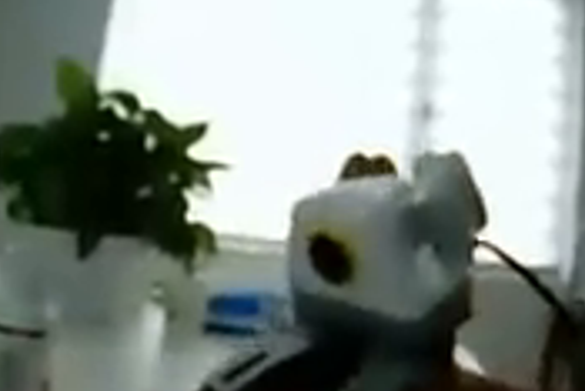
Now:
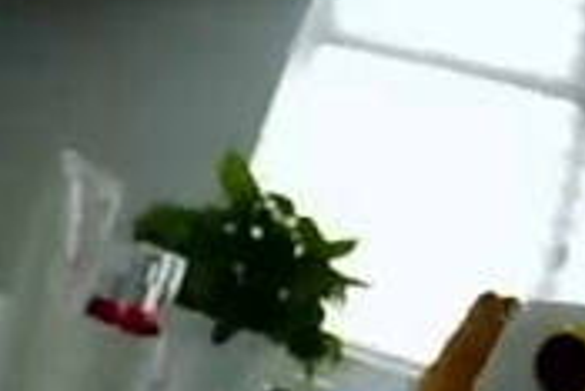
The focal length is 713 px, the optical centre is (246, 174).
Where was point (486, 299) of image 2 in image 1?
[354, 162]
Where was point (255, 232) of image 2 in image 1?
[102, 135]
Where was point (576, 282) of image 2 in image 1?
[447, 133]
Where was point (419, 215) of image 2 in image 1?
[278, 89]
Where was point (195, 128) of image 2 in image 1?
[35, 50]
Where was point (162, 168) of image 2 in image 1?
[6, 95]
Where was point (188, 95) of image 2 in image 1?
[26, 20]
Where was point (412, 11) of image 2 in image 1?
out of view
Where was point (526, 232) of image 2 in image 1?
[389, 92]
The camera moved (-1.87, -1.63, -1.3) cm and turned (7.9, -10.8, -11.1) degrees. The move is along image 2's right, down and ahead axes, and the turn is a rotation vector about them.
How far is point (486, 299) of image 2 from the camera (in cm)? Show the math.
In image 1: (354, 162)
Lens distortion: too large to triangulate
Depth ≈ 132.1 cm
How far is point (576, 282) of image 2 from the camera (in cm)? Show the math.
In image 1: (447, 133)
Lens distortion: too large to triangulate
Depth ≈ 221.1 cm
